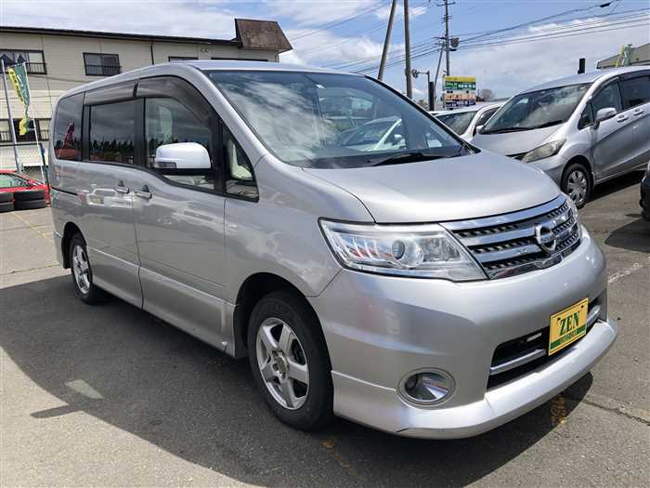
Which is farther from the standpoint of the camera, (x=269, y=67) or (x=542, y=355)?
(x=269, y=67)

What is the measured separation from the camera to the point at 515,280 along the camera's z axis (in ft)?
7.52

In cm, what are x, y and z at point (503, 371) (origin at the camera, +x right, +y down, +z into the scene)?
(78, 55, 230)

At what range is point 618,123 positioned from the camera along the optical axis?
24.3ft

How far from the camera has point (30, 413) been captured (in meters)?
3.19

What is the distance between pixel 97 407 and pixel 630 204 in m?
7.07

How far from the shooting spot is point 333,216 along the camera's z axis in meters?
2.37

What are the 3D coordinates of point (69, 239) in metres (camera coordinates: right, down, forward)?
(-2.58, -0.05, 5.33)

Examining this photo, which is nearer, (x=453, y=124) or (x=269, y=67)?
(x=269, y=67)

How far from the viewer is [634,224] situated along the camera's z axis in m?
6.29

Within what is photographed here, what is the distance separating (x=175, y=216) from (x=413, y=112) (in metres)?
1.80

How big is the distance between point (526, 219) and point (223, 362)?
2303mm

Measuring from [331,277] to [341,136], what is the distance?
1.11 metres

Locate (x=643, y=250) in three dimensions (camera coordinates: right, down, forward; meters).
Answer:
(3.22, 0.07, 5.35)

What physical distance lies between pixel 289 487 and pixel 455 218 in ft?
4.61

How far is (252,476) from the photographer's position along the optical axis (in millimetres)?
2475

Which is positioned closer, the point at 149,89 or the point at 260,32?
the point at 149,89

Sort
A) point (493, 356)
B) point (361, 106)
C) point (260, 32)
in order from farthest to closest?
point (260, 32)
point (361, 106)
point (493, 356)

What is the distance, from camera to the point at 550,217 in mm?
2586

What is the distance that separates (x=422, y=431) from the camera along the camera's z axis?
2199 mm

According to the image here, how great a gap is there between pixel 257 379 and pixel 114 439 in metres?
0.82

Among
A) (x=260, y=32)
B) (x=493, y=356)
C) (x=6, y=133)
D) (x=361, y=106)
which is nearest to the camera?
(x=493, y=356)

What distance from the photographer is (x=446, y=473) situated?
2.42m
